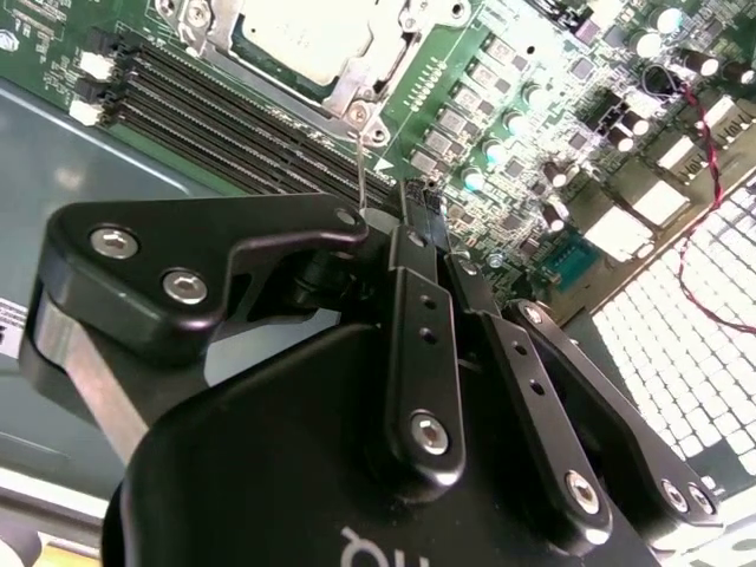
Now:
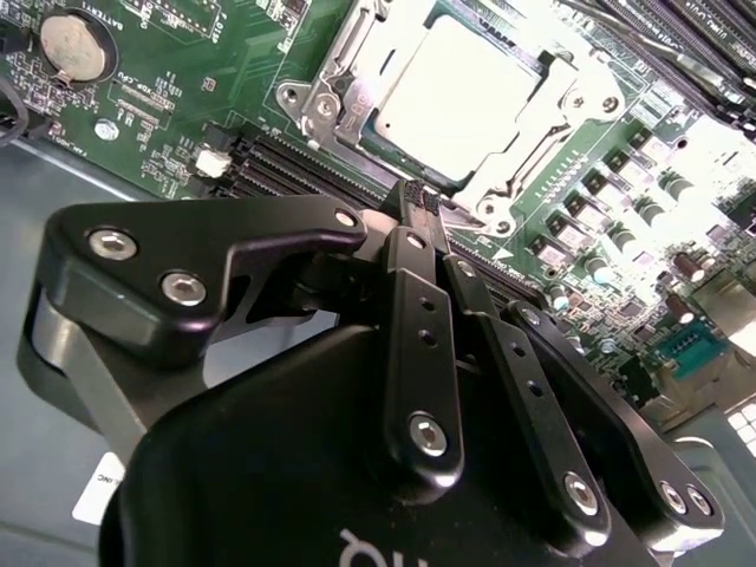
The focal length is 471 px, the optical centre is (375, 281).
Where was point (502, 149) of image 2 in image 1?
[360, 53]
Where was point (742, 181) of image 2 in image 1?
[592, 88]
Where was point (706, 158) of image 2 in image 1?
[556, 65]
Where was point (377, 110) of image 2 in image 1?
[242, 15]
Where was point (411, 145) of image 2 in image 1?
[278, 53]
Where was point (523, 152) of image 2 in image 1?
[385, 60]
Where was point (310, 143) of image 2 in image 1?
[189, 51]
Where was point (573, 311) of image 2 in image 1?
[457, 223]
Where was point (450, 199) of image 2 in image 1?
[321, 105]
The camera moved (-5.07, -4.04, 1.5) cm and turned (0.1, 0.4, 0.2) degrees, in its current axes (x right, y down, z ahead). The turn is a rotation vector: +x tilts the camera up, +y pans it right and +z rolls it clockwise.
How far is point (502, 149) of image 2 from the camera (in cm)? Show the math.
Same point in image 1: (360, 53)
Lens distortion: small
With the camera's turn undone = (360, 53) rotated by (-0.1, -0.4, -0.2) degrees = (356, 54)
Disparity in x = 356 - 502 = -146 px
Pixels from centre = 356 - 375 = -19 px
Depth = (focal length * move right - pixels from centre * move ahead) / disparity = (471 * (-5.07) - (-19) * 1.5) / (-146) = (-2387.97 - (-28.5)) / (-146) = -2359.47 / (-146) = 16.2 cm
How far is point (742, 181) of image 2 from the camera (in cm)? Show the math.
Same point in image 1: (592, 88)
Lens distortion: small
With the camera's turn undone = (592, 88) rotated by (-0.1, -0.4, -0.2) degrees = (587, 89)
Disparity in x = 587 - 742 = -155 px
Pixels from centre = 587 - 375 = 212 px
Depth = (focal length * move right - pixels from centre * move ahead) / disparity = (471 * (-5.07) - 212 * 1.5) / (-155) = (-2387.97 - 318) / (-155) = -2705.97 / (-155) = 17.5 cm
